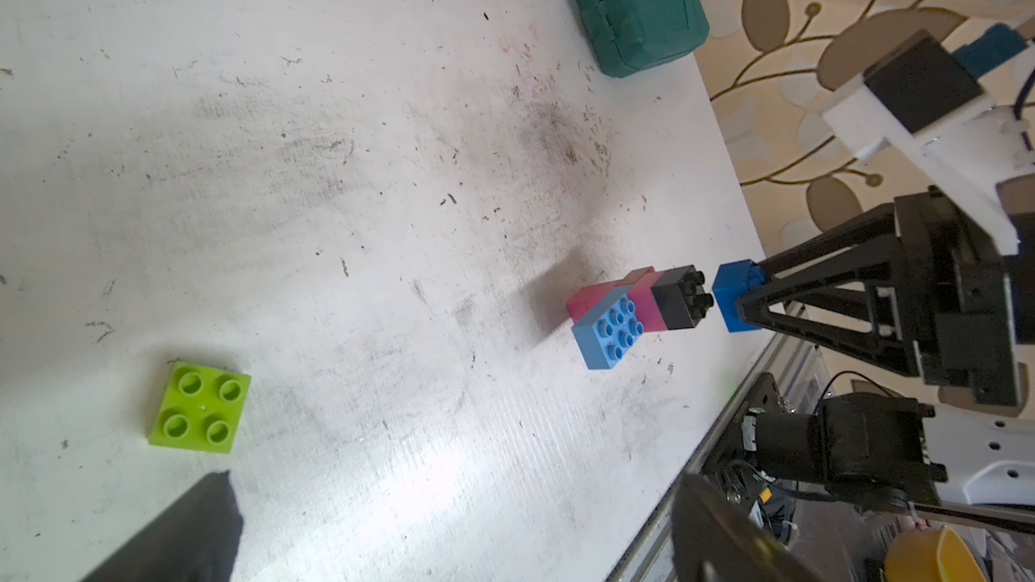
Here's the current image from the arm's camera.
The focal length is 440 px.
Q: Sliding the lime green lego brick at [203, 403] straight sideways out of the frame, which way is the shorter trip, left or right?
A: left
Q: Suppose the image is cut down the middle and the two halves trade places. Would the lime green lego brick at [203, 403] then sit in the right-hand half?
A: yes
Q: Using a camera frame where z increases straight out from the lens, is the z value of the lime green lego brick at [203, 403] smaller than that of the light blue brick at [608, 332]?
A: yes
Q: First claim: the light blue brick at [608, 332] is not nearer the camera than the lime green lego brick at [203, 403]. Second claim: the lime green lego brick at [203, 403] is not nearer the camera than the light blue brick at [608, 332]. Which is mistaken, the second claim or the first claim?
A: the second claim
